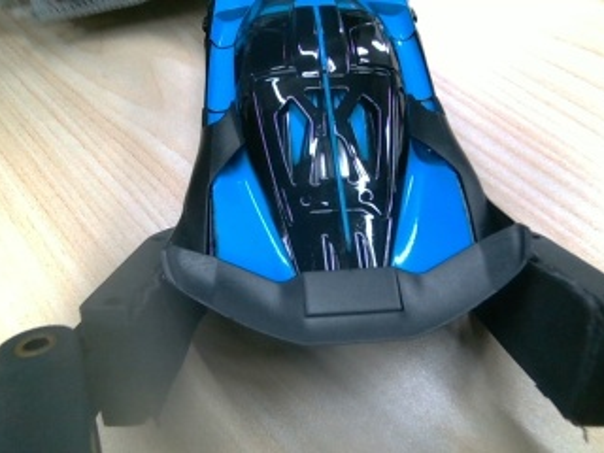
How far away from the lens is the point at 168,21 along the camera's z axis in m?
0.16

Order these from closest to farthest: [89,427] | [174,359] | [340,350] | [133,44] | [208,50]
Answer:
1. [89,427]
2. [174,359]
3. [340,350]
4. [208,50]
5. [133,44]

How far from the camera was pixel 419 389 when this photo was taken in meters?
0.09

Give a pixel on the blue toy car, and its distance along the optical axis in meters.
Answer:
(333, 142), 0.091 meters

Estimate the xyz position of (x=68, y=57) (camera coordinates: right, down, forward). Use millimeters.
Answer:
(-88, -64, 154)

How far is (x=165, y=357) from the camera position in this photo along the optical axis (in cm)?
7.4

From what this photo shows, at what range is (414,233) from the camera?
3.24 inches

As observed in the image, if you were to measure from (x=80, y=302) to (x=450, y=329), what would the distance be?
0.309 feet

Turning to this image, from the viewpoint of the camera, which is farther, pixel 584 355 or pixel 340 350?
pixel 340 350

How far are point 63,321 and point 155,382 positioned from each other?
0.05 meters

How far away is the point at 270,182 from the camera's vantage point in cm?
9.0

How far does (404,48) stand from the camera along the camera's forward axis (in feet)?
0.39

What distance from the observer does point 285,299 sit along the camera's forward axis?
0.07m

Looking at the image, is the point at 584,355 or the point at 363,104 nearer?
the point at 584,355

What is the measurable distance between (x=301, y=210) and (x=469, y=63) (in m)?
0.10

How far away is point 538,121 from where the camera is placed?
13.5cm

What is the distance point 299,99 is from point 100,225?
6.8cm

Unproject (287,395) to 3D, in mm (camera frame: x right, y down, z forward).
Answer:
(-3, 39, 94)
